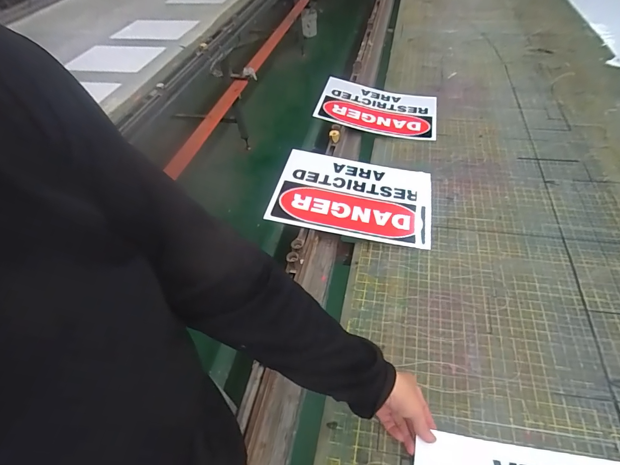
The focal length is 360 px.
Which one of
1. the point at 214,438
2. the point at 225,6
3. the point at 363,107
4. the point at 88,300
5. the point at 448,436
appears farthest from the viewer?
the point at 225,6

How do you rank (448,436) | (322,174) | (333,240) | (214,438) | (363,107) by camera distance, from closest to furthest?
(214,438) → (448,436) → (333,240) → (322,174) → (363,107)

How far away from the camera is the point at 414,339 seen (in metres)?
0.603

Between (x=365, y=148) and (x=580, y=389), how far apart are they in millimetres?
769

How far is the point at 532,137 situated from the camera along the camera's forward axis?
0.972 m

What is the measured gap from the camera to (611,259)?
2.177 feet

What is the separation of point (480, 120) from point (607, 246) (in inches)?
19.95

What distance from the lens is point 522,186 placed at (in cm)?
83.0

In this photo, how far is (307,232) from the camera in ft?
2.506

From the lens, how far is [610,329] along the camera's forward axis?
572mm

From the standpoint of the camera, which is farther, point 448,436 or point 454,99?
point 454,99

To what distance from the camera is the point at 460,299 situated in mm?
644

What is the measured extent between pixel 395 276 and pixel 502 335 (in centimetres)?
21.3

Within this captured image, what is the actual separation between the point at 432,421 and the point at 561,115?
1008mm

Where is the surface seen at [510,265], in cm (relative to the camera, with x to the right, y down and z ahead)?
(40.1, 6.5, 68.1)

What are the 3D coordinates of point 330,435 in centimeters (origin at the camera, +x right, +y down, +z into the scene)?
(3.2, 29.6, 52.3)

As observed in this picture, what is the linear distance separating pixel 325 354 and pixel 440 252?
16.09 inches

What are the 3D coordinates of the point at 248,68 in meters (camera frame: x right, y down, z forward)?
(-0.344, -0.943, 2.117)

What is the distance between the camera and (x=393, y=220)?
78.4 cm

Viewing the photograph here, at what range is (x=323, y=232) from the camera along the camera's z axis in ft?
2.523

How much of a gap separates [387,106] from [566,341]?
836 mm

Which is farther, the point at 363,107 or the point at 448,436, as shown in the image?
the point at 363,107

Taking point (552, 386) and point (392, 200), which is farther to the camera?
point (392, 200)
